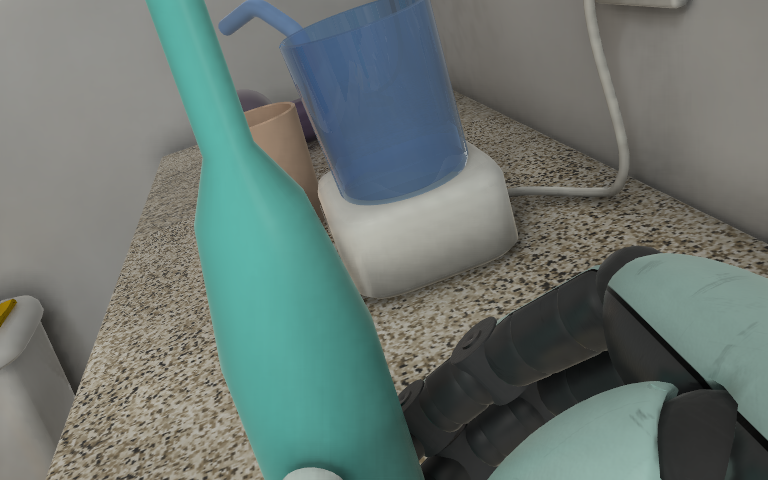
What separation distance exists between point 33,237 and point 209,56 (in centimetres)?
104.7

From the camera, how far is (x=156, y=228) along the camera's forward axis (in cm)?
69.5

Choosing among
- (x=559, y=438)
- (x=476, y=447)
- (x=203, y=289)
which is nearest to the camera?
(x=559, y=438)

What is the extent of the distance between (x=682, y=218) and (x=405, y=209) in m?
0.159

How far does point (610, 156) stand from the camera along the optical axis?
1.645ft

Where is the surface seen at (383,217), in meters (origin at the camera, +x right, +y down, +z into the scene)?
(0.000, -0.013, 0.399)

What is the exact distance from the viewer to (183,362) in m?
0.426

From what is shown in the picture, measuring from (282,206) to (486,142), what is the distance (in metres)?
0.545

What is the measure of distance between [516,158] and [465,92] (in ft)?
0.849

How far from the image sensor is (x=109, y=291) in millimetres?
1075

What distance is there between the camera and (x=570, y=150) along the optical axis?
55.4cm

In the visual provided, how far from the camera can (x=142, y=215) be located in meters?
0.754

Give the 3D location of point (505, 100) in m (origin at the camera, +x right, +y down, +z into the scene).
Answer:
(0.118, -0.135, 0.682)

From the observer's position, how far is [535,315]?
5.13 inches

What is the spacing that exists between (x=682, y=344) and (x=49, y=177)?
1.054 m

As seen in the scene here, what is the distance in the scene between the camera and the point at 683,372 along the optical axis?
0.266ft

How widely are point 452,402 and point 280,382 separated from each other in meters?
0.049

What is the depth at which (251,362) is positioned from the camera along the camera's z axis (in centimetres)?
10.9

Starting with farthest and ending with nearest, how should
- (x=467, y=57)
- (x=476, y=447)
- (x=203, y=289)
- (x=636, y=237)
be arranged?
(x=467, y=57) > (x=203, y=289) > (x=636, y=237) > (x=476, y=447)

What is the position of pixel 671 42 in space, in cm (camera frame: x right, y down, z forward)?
(15.5, -10.6, 37.9)

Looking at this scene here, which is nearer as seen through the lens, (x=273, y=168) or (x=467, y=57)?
(x=273, y=168)

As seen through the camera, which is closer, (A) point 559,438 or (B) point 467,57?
(A) point 559,438

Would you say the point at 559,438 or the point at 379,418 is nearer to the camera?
the point at 559,438
